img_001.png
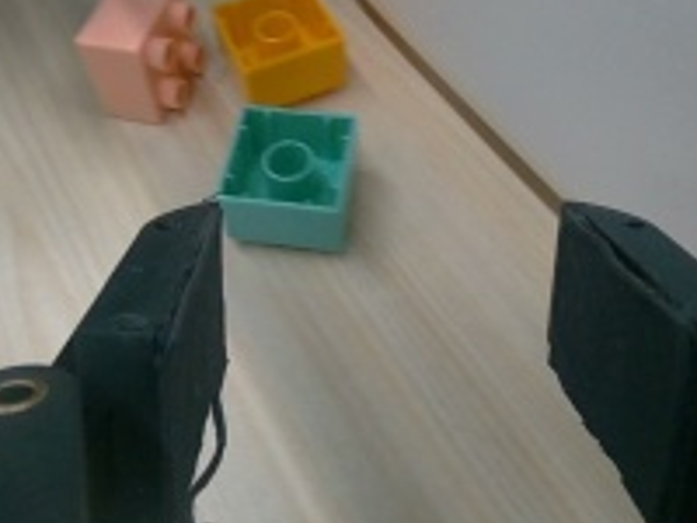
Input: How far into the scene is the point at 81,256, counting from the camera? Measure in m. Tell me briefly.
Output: 0.205 meters.
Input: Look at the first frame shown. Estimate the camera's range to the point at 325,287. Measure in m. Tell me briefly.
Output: Depth: 0.198 meters.
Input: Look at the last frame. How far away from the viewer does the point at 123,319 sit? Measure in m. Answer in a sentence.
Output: The point at 123,319 sits about 0.073 meters away.
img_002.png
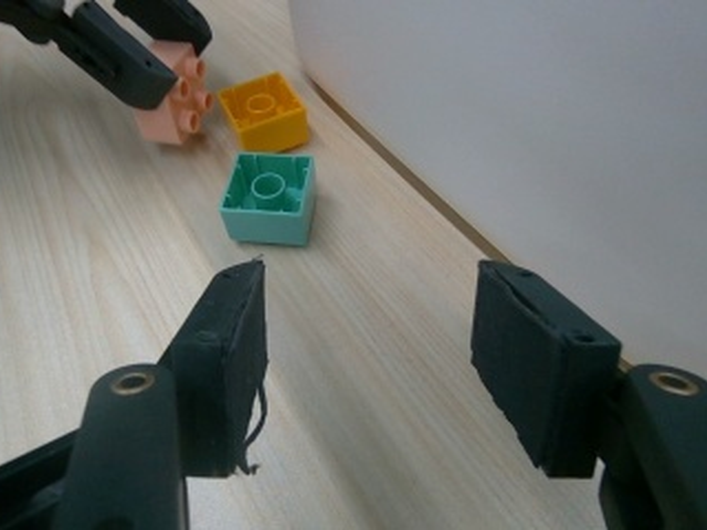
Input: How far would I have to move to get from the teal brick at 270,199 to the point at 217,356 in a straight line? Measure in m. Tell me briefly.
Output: Around 0.119 meters.
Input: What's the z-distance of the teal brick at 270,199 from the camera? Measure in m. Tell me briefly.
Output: About 0.182 meters from the camera.
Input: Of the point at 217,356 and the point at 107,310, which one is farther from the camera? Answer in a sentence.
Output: The point at 107,310 is more distant.
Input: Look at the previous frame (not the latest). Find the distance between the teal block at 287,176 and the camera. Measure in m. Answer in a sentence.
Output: Its depth is about 0.201 meters.
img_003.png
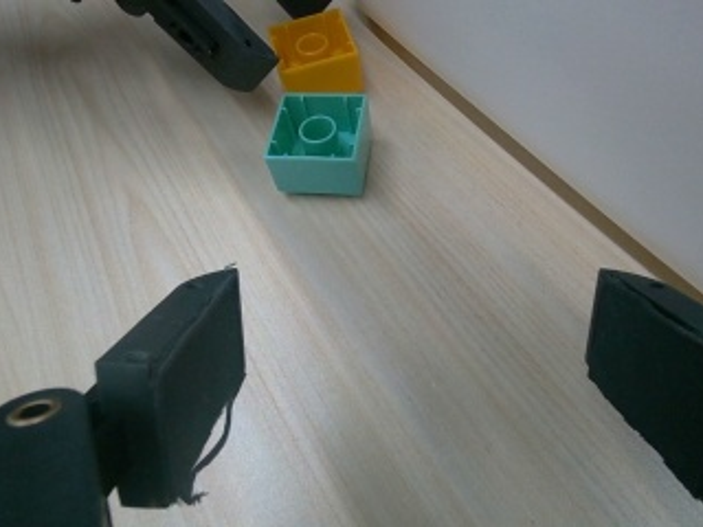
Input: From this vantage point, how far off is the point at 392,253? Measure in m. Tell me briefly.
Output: Somewhere near 0.163 meters.
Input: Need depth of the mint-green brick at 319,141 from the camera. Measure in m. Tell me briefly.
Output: Somewhere near 0.163 meters.
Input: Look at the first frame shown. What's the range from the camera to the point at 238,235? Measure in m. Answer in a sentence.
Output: The camera is 0.200 meters from the point at 238,235.
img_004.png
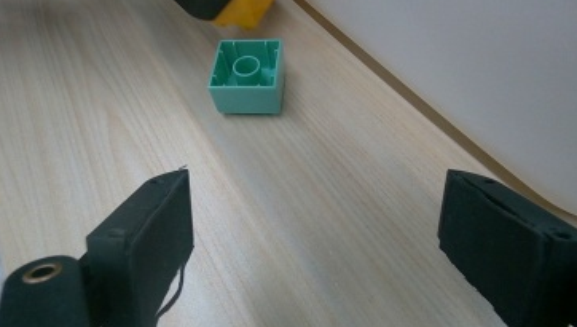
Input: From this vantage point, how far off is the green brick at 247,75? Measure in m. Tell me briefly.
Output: Roughly 0.161 meters.
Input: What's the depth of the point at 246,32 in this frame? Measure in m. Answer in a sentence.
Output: It's roughly 0.208 meters from the lens.
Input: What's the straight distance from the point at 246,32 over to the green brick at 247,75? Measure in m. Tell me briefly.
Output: Roughly 0.061 meters in a straight line.
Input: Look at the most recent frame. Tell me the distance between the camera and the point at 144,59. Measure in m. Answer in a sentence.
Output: It's about 0.204 meters away.
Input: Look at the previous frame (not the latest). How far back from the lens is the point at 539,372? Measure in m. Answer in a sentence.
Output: I'd estimate 0.136 meters.
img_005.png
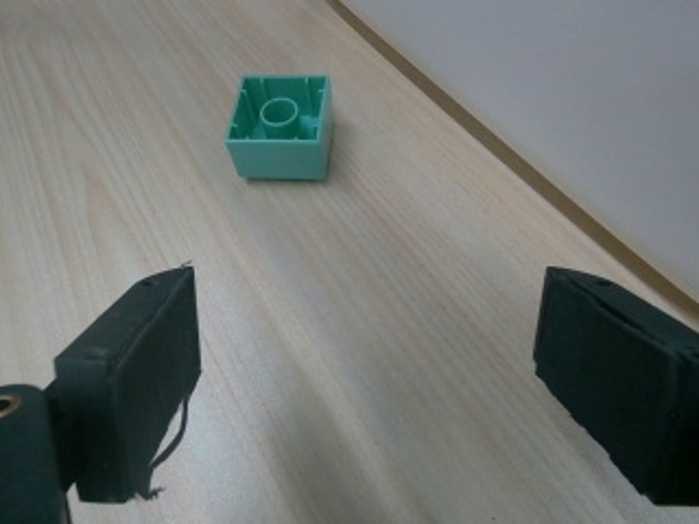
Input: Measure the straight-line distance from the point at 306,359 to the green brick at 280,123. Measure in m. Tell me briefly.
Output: 0.083 meters or so.
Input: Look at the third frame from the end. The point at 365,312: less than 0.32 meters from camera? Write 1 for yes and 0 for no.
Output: 1
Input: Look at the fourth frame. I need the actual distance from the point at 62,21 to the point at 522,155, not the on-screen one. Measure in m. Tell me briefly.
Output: About 0.275 meters, straight-line.
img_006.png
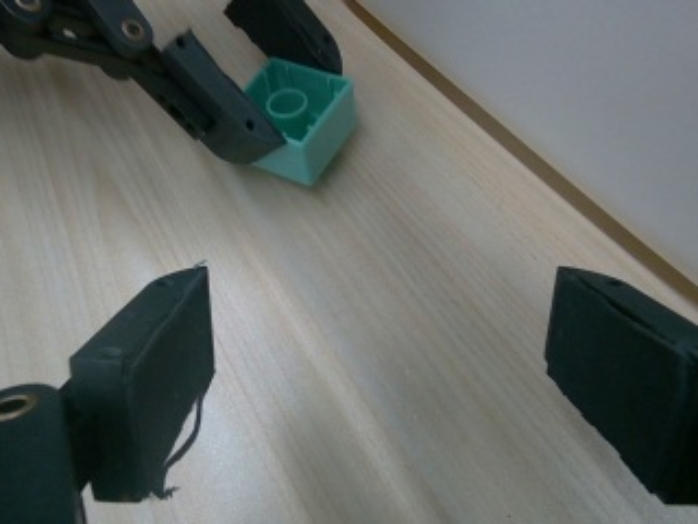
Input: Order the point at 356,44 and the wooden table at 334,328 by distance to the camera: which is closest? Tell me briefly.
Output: Should be the wooden table at 334,328.
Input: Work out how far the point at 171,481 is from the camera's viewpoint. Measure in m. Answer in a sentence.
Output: It's roughly 0.124 meters from the lens.
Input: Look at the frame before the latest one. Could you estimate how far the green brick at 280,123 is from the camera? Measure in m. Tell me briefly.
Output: Close to 0.167 meters.
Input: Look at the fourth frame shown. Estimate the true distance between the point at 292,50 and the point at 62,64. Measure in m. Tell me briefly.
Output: roughly 0.140 meters
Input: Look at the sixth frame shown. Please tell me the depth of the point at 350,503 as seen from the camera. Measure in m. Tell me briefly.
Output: About 0.119 meters.
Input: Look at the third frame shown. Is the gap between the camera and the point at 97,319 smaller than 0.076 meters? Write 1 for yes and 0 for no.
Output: 0
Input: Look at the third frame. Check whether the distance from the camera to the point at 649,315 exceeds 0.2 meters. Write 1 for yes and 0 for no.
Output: 0
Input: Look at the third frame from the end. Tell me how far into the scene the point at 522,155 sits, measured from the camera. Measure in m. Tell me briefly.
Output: 0.128 meters, roughly.
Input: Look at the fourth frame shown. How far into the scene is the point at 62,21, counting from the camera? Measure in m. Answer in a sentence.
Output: It's roughly 0.230 meters from the lens.
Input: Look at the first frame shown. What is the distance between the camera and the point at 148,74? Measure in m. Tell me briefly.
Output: Roughly 0.213 meters from the viewpoint.
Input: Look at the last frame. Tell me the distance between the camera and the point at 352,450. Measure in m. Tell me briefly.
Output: 0.125 meters, roughly.
